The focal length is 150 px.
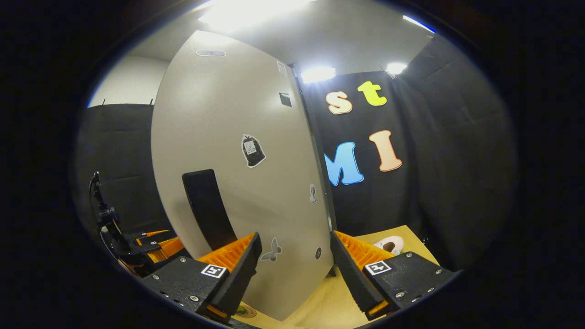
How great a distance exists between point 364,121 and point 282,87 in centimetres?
78.6

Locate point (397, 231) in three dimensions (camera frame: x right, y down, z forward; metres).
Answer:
(0.586, 0.409, 0.594)

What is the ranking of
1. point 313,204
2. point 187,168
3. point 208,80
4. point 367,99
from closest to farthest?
point 187,168, point 208,80, point 313,204, point 367,99

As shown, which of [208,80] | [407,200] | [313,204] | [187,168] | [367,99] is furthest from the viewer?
[367,99]

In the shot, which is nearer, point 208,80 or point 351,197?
point 208,80

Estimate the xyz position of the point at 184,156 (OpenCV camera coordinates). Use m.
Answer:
(-0.117, -0.014, 0.126)

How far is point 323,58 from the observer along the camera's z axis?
1569mm

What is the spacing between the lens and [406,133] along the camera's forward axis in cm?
74.5

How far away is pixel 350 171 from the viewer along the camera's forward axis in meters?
0.901

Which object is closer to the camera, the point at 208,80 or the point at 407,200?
the point at 208,80

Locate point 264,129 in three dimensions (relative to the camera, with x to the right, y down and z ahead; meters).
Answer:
(-0.050, -0.076, 0.244)

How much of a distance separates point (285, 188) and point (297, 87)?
0.340 m

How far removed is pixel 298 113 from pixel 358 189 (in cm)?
73.4

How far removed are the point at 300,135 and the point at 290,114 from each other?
0.063m

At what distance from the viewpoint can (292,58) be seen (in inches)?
66.12

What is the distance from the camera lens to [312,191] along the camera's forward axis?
13.78 inches

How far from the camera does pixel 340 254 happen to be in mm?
102

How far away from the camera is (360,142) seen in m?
0.889

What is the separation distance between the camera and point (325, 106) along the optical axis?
99.1 cm

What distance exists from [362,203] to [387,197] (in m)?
0.180

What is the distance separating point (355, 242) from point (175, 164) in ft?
0.634

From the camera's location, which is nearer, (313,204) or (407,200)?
(313,204)

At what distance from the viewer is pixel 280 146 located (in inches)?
10.85
